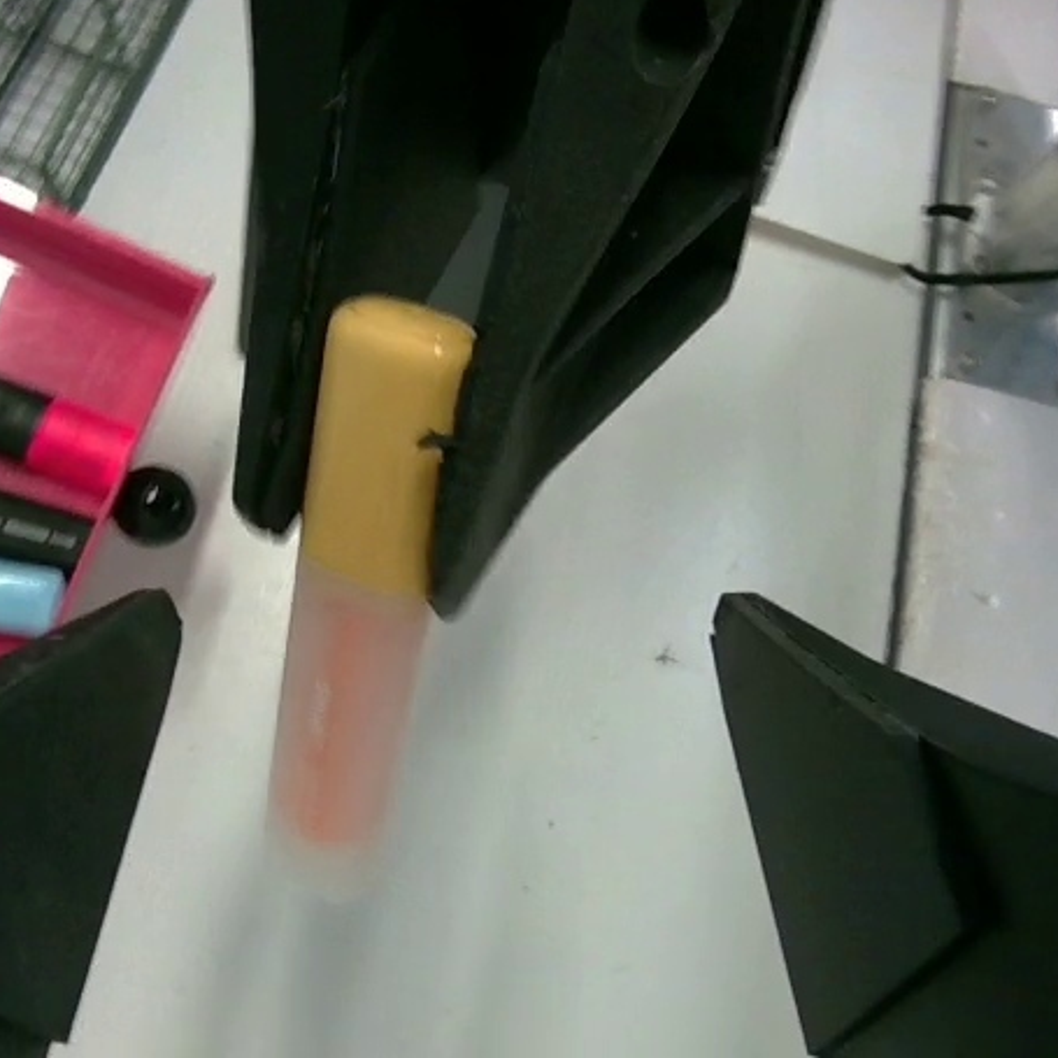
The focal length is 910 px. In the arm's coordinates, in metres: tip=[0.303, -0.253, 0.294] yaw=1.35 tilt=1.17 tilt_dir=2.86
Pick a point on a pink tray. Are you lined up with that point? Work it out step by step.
Pink tray: at (101, 315)
Spot straight below the gripper: (442, 612)
Error right in the image ≈ -0.116 m
Error up in the image ≈ 0.141 m
Image right, in the arm's axes = (cos(yaw), sin(yaw)) = (cos(1.35), sin(1.35)) = (0.219, 0.976)
Image up, in the arm's axes = (-sin(yaw), cos(yaw)) = (-0.976, 0.219)
Move = error right · image right + error up · image up = -0.116 · (0.219, 0.976) + 0.141 · (-0.976, 0.219) = (-0.163, -0.082) m
Target = tip + move = (0.303, -0.253) + (-0.163, -0.082) = (0.140, -0.335) m
Distance to move = √((-0.163)² + (-0.082)²) = 0.182 m
Lined up (within 0.02 m)? 0.182 ≥ 0.02, so no
